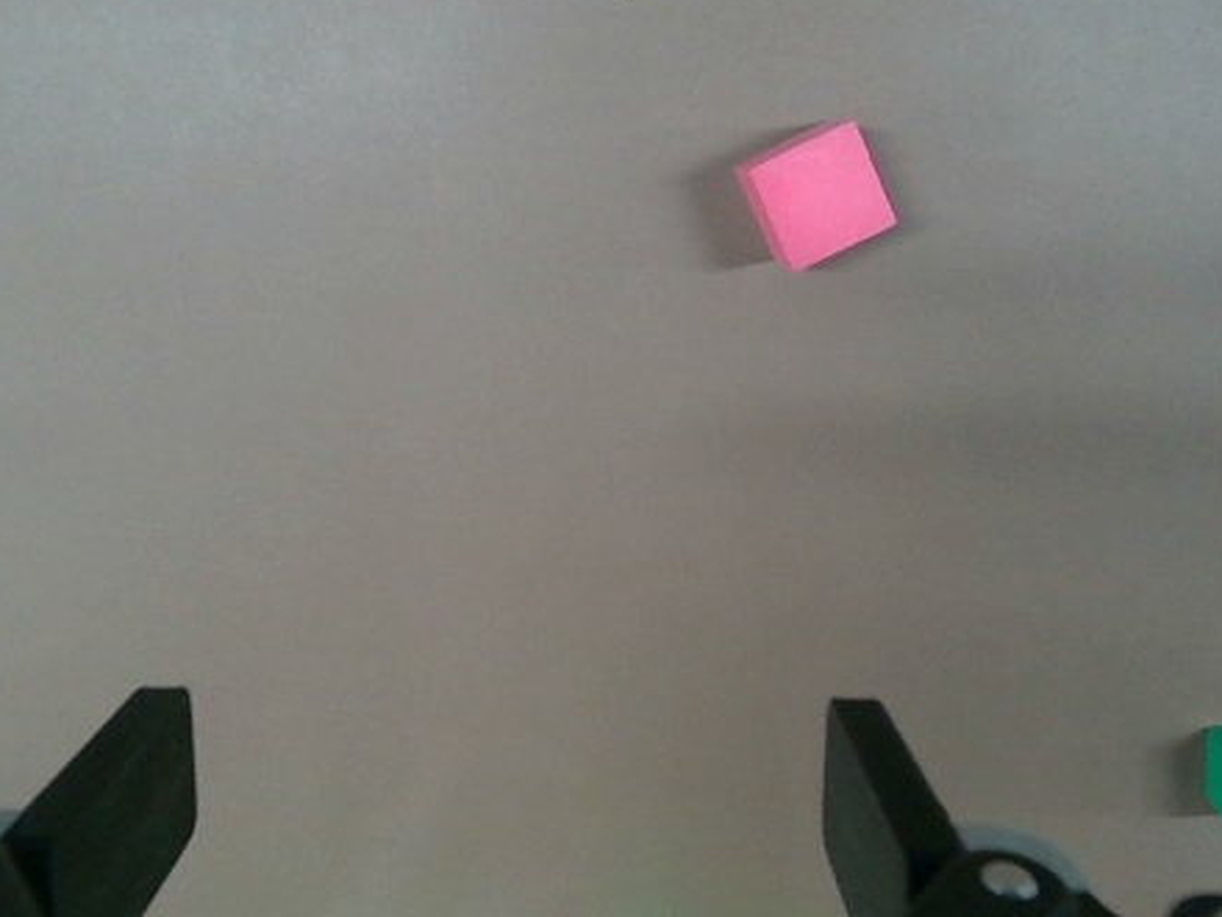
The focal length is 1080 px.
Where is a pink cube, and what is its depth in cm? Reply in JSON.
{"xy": [812, 187], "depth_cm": 55.6}
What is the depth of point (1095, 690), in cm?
67.1
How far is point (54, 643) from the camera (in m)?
0.681
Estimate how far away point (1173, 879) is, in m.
0.696
